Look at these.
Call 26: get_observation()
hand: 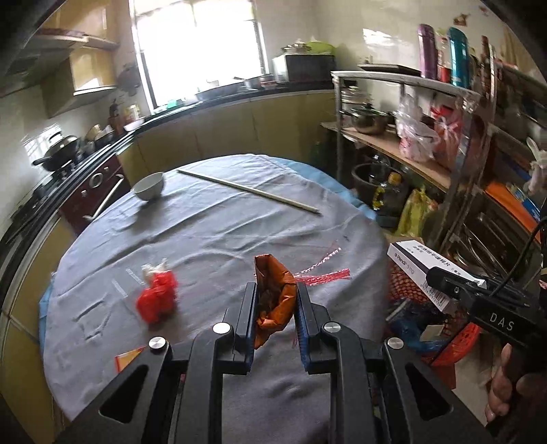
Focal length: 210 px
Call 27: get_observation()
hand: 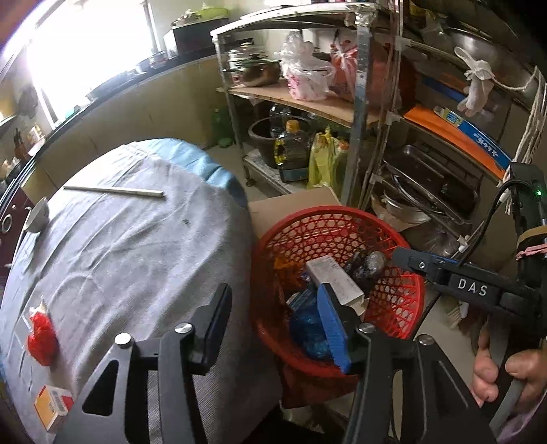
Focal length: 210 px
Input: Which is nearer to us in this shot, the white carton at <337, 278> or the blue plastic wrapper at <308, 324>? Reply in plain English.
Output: the blue plastic wrapper
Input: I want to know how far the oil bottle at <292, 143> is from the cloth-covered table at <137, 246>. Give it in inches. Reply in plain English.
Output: Roughly 25.5 inches.
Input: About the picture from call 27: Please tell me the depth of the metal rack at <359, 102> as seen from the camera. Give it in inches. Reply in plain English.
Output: That's 14.2 inches.
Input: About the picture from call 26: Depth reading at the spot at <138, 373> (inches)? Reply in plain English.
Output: I'd say 1.9 inches.
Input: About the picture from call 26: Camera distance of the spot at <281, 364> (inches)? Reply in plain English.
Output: 8.3 inches from the camera.
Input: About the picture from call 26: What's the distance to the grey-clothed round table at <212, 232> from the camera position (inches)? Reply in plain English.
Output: I'd estimate 15.9 inches.
